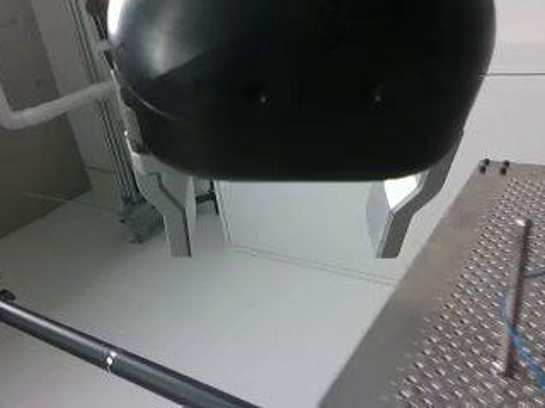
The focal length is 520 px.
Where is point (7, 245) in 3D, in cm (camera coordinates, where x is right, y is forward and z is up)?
(-121.9, 232.9, -19.2)

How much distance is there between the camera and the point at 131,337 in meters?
1.643

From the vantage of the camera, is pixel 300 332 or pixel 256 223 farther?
pixel 256 223

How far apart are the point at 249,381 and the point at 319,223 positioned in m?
0.586

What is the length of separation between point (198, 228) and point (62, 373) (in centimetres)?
84.7

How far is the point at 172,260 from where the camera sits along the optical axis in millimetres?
2012

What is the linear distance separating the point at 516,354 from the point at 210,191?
1.823 metres

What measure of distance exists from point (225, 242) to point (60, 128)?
3.904ft

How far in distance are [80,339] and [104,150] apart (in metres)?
2.137

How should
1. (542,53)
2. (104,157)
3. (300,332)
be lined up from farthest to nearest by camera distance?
(104,157) → (300,332) → (542,53)

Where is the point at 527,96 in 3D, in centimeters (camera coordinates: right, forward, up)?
(59.9, 126.6, 25.4)

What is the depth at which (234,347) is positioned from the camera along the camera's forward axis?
60.49 inches

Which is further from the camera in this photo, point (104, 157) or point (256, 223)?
point (104, 157)

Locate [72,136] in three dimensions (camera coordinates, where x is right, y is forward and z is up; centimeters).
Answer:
(-105.6, 270.0, 35.6)

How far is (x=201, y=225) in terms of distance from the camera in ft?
7.374

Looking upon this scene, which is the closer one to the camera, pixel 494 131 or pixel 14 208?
pixel 494 131

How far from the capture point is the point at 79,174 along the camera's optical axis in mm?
2761

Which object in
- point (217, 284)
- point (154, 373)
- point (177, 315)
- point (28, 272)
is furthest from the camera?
point (28, 272)

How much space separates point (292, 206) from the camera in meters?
1.776

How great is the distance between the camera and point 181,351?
1.552 meters

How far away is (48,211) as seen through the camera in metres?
2.617

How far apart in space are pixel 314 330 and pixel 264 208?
49.0 cm

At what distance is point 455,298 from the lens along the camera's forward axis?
580 millimetres
